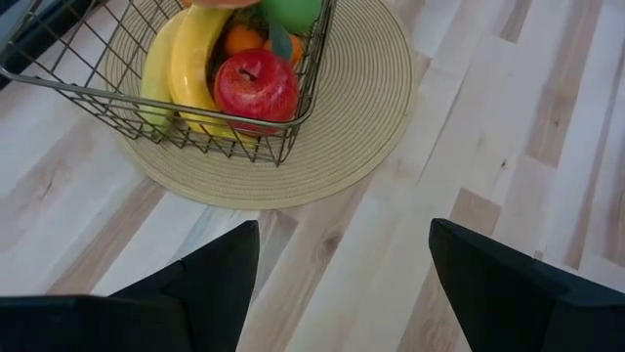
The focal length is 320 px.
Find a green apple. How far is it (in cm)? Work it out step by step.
Pixel: (294, 14)
Opposite edges: (268, 17), (316, 17)
Size in the image = 316 − 268 = 48 px
Physical size ≈ 5.5 cm
Distance = focal length × physical size / size in the image = 320 × 5.5 / 48 = 36.7 cm
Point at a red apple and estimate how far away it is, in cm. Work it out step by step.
Pixel: (257, 94)
Opposite edges: (216, 78), (298, 89)
Size in the image = √((298 − 216)² + (89 − 78)²) = 83 px
Physical size ≈ 7.6 cm
Distance = focal length × physical size / size in the image = 320 × 7.6 / 83 = 29.3 cm
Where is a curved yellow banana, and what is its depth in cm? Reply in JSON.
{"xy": [154, 78], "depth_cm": 31.1}
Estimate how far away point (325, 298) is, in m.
0.29
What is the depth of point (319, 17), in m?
0.36
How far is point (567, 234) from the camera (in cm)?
32.5
